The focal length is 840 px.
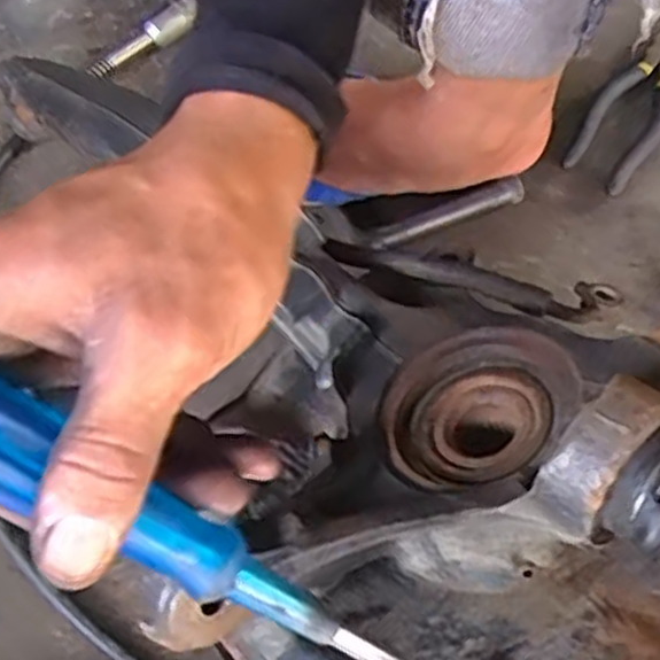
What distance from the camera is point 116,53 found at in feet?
1.944

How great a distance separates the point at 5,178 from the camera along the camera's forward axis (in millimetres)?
539

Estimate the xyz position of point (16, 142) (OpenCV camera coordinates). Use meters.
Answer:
(-0.204, -0.122, 0.546)

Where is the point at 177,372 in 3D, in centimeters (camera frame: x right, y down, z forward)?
(-3.7, 1.0, 20.2)

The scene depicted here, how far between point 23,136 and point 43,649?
318mm

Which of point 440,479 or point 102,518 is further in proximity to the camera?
point 440,479

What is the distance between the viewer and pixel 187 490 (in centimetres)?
23.6

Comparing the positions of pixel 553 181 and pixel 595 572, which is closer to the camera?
pixel 595 572

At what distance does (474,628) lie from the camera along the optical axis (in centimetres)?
31.1

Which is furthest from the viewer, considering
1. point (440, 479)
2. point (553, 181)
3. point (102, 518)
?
point (553, 181)

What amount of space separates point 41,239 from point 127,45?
439 mm

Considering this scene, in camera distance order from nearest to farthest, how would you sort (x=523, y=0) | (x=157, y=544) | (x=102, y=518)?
(x=102, y=518) → (x=157, y=544) → (x=523, y=0)

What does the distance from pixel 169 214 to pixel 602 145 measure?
46.0cm

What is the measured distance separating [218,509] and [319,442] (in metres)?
0.104

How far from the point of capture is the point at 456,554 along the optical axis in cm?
34.1

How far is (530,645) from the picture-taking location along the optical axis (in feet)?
0.945

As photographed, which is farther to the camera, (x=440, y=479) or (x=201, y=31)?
(x=440, y=479)

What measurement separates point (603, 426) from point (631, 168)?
1.144 ft

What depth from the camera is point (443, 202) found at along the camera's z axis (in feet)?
1.719

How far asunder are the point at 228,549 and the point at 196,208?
0.314 ft

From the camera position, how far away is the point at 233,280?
210mm

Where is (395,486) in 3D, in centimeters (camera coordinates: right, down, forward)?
(2.6, 6.1, 33.3)

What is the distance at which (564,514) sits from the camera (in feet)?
0.915
